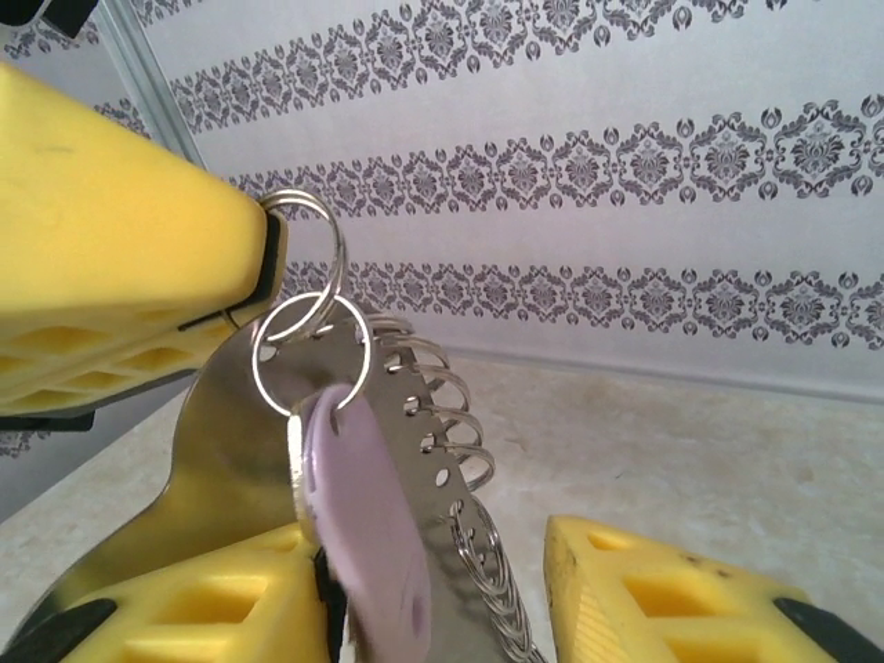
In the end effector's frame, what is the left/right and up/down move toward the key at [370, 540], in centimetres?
Left by 1.1cm, up by 1.0cm.
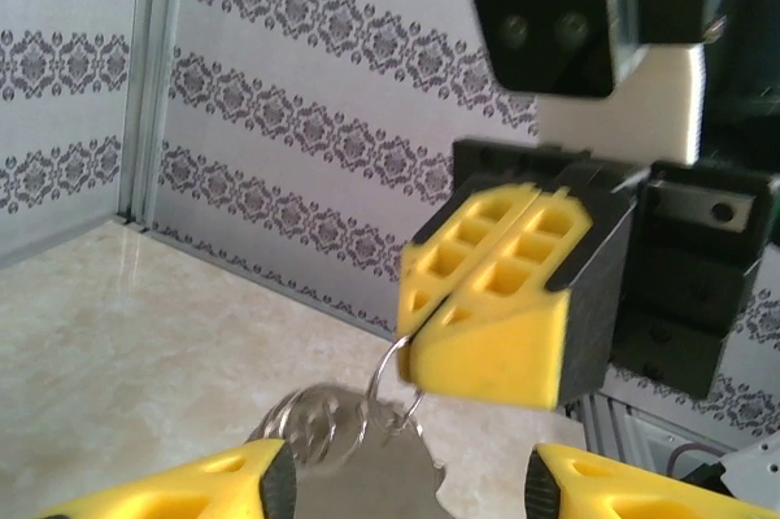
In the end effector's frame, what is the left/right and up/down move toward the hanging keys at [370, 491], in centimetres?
Left by 0.9cm, down by 2.3cm.
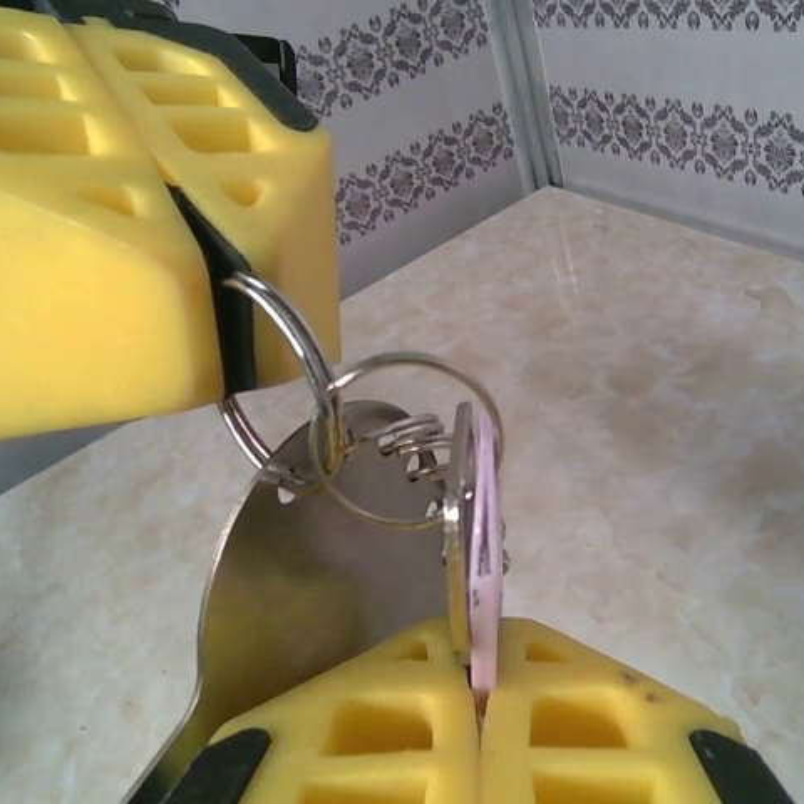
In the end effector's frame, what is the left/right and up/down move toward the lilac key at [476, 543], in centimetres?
Left by 0.1cm, up by 2.7cm.
